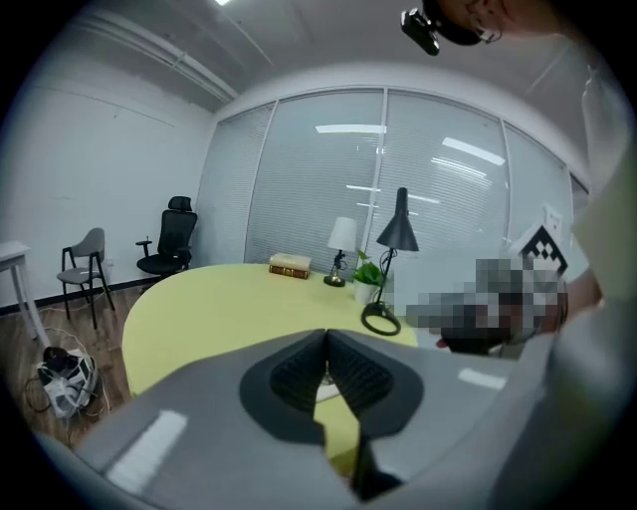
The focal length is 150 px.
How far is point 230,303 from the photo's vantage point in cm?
43.8

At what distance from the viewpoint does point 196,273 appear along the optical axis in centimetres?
57.6

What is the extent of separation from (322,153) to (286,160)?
0.339 m

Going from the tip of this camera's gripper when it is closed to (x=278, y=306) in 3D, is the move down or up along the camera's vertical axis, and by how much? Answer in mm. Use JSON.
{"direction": "down", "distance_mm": 127}

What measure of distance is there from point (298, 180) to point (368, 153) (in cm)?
59.0

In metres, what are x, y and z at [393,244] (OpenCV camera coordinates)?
(0.216, -0.029, 0.422)

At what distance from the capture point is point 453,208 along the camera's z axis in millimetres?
815

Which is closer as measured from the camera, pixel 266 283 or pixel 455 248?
pixel 266 283

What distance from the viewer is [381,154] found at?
93.5cm

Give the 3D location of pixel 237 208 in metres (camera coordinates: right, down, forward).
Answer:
(-0.852, -0.464, 1.381)

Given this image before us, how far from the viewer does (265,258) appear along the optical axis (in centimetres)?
130.1

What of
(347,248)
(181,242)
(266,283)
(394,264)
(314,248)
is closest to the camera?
(266,283)

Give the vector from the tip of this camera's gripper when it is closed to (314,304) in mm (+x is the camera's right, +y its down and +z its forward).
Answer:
(-35, 139, 447)

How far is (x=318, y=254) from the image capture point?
114.0cm

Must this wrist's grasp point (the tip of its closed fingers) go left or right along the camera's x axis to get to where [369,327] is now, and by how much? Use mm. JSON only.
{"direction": "right", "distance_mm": 149}

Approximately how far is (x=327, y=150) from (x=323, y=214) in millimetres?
528

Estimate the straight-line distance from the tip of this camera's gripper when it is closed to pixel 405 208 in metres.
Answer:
0.525

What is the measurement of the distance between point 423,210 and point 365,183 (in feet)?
1.456

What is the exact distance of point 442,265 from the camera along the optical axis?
0.870 meters

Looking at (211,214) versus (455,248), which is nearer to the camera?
(455,248)

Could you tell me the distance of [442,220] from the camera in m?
0.849

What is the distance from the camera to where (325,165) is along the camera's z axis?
1072 mm

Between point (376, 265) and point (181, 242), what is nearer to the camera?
point (376, 265)

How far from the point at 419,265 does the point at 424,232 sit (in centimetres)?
22.7

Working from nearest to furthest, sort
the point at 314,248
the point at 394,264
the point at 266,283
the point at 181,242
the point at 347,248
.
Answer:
the point at 266,283, the point at 347,248, the point at 394,264, the point at 314,248, the point at 181,242

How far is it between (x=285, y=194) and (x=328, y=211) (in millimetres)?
419

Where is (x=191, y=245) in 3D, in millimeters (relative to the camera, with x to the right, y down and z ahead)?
(-1830, -122, 1738)
